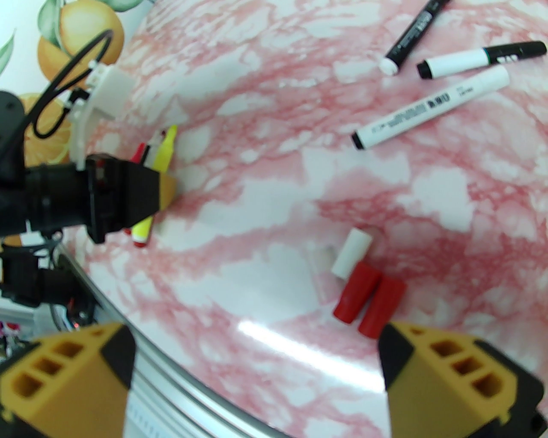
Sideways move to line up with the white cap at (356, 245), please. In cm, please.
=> 5.8 cm to the right
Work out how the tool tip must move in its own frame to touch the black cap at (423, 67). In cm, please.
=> 12.0 cm to the right / 10.1 cm up / 13.4 cm forward
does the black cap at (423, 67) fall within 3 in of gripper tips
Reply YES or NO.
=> NO
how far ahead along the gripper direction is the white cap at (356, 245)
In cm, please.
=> 7.9 cm
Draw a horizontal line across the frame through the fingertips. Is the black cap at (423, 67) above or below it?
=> above
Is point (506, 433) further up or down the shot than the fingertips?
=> down
